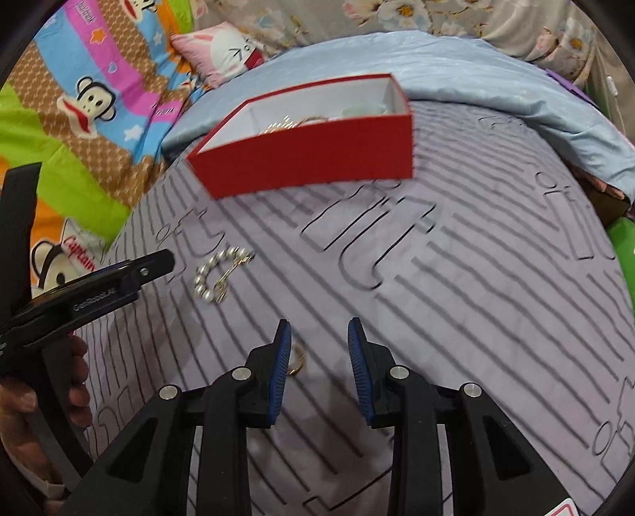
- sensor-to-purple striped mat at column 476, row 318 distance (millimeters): 129
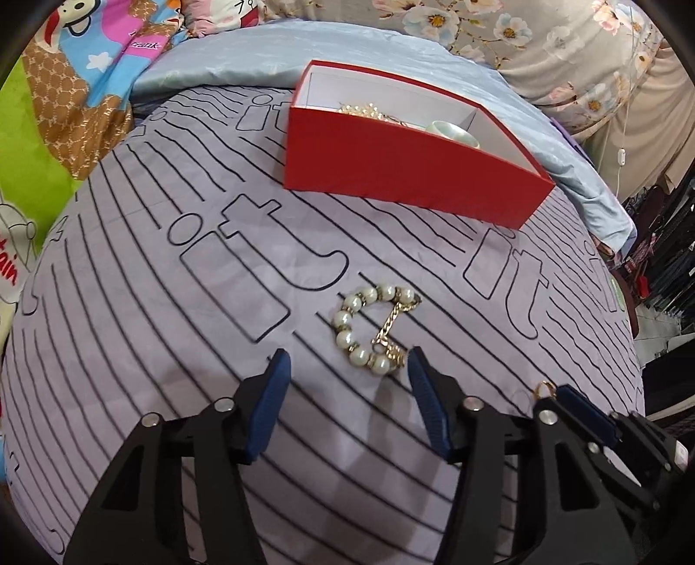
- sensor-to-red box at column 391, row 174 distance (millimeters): 179
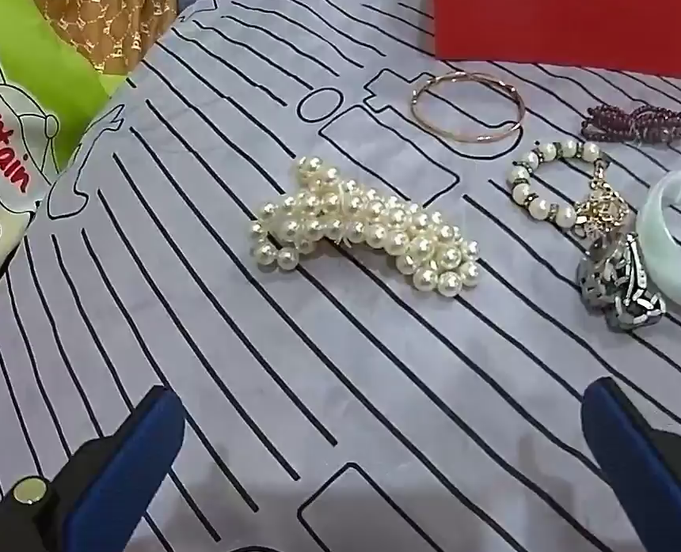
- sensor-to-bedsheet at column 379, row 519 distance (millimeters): 149
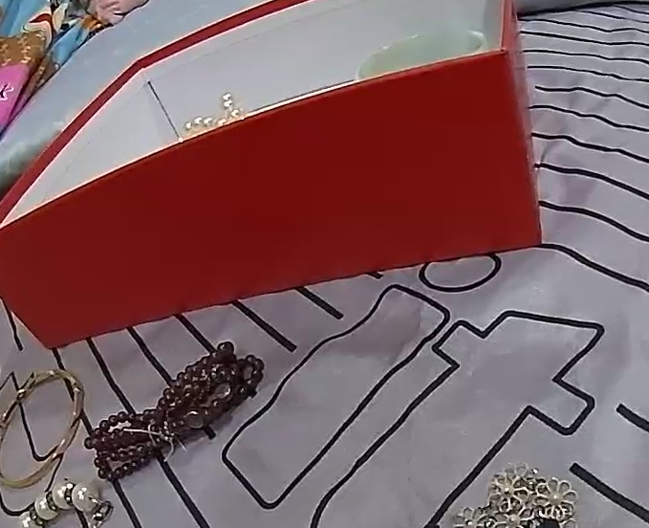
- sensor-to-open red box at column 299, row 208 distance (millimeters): 186
